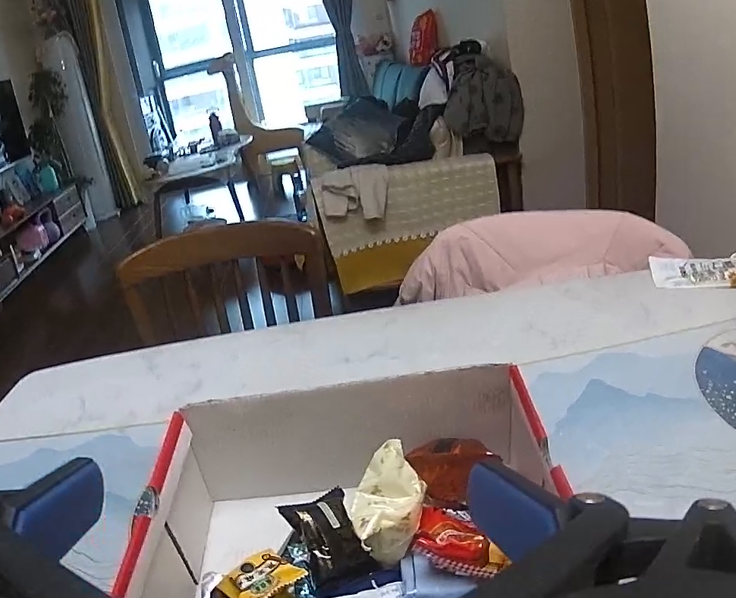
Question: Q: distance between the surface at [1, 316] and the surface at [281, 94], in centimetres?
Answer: 303.1 centimetres

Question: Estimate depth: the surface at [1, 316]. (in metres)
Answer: 2.925 metres

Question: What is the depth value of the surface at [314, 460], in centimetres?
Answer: 47.1 centimetres

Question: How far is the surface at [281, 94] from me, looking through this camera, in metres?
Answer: 4.759 metres

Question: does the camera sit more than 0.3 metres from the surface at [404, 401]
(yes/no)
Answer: Yes

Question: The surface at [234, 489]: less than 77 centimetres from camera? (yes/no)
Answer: Yes

